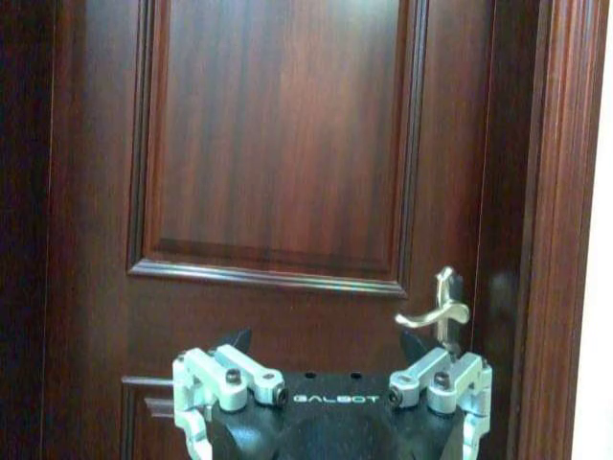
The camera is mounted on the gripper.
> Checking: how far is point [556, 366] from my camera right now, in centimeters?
~40.7 cm
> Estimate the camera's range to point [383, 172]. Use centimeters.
~50.9 cm
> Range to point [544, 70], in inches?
~16.5 in
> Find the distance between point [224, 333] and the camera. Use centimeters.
~49.2 cm
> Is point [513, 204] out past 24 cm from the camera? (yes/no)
Yes
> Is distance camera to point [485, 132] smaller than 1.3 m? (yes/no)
Yes
